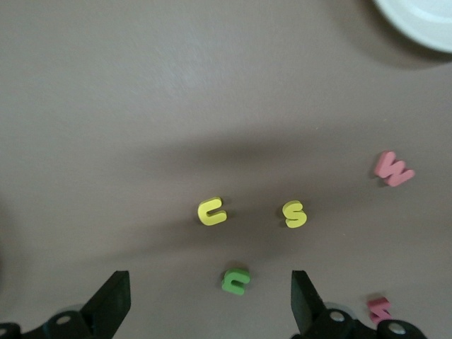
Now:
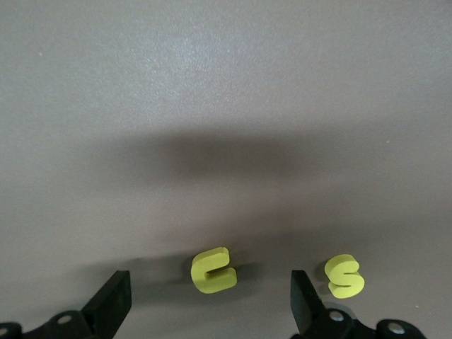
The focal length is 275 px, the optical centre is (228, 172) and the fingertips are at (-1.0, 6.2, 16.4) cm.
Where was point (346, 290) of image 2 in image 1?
[295, 222]
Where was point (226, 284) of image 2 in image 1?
[220, 219]
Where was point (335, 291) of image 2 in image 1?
[288, 223]
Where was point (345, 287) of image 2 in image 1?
[294, 220]
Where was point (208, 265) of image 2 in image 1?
[208, 207]
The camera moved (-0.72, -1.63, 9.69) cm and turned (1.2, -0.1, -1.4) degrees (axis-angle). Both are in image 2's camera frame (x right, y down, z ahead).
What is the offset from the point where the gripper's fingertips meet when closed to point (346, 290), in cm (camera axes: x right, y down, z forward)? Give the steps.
Same point in image 1: (295, 222)
Lens distortion: small
Without the rotation = (295, 222) rotated by (-1.2, 0.1, 1.4) degrees = (294, 230)
Disparity in y = 230 − 290 = -60 px
Pixels from centre = 230 − 172 = 58 px
Depth = (focal length × move down − pixels from centre × move ahead) ÷ disparity = (275 × (-1.63) − 58 × 9.69) ÷ (-60) = (-448.25 − 562.02) ÷ (-60) = -1010.27 ÷ (-60) = 16.8 cm
Right of the camera = (x − centre x) × depth ÷ focal length = (346 − 228) × 16.8 ÷ 275 = 7.2 cm
Down from the camera = (y − centre y) × depth ÷ focal length = (290 − 172) × 16.8 ÷ 275 = 7.2 cm
From the fingertips = (right, down, depth) − fingertips = (7.2, 7.2, 16.8) − (-1.0, 6.2, 16.4) = (8.2, 1.0, 0.4) cm
Between the fingers? no
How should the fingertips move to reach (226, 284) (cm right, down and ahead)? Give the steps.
Same point in image 1: (220, 219)
Lens distortion: small
Without the rotation = (220, 219) rotated by (-1.2, 0.1, 1.4) degrees = (219, 225)
Disparity in y = 225 − 284 = -59 px
Pixels from centre = 225 − 172 = 53 px
Depth = (focal length × move down − pixels from centre × move ahead) ÷ disparity = (275 × (-1.63) − 53 × 9.69) ÷ (-59) = (-448.25 − 513.57) ÷ (-59) = -961.82 ÷ (-59) = 16.3 cm
Right of the camera = (x − centre x) × depth ÷ focal length = (226 − 228) × 16.3 ÷ 275 = -0.1 cm
Down from the camera = (y − centre y) × depth ÷ focal length = (284 − 172) × 16.3 ÷ 275 = 6.6 cm
From the fingertips = (right, down, depth) − fingertips = (-0.1, 6.6, 16.3) − (-1.0, 6.2, 16.4) = (0.9, 0.4, -0.1) cm
Between the fingers? yes
